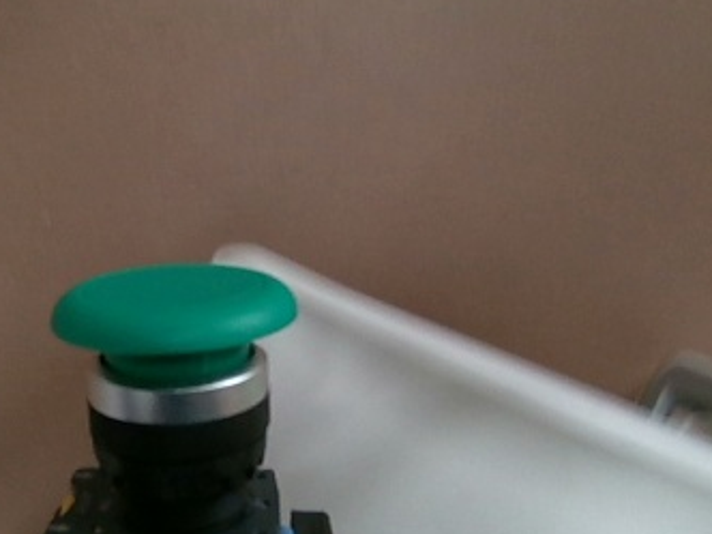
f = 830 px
Query: Give an estimate of the overall length of the green cap at pixel x=176, y=324. Roughly is fine.
Result: Judging from the image, the green cap at pixel x=176, y=324 is about 0.04m long.
